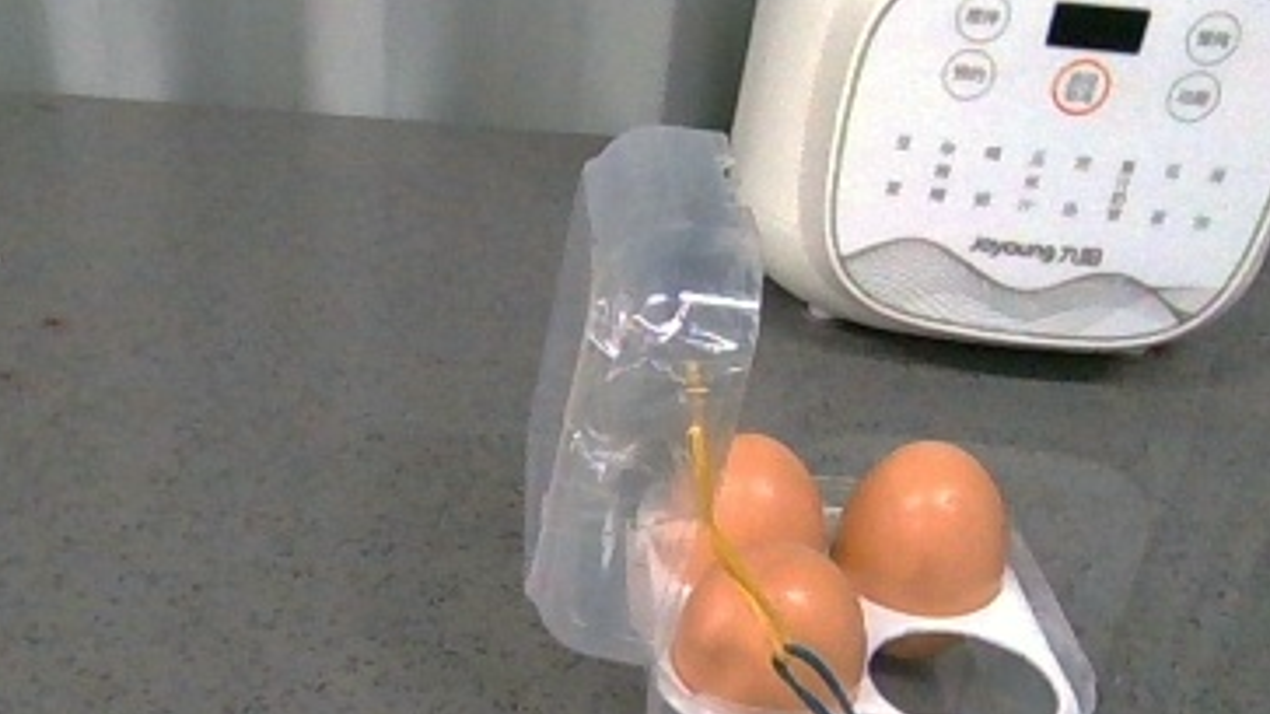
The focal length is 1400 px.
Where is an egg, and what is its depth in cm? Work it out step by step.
Pixel: (921, 547)
Opposite edges: (920, 442), (920, 614)
Apparent span = 614 - 442 = 172 px
Physical span: about 4.4 cm
Depth = focal length * physical span / apparent span = 1400 * 4.4 / 172 = 35.8 cm
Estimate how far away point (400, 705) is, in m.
0.348
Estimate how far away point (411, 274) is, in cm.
58.0
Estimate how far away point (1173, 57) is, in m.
0.461
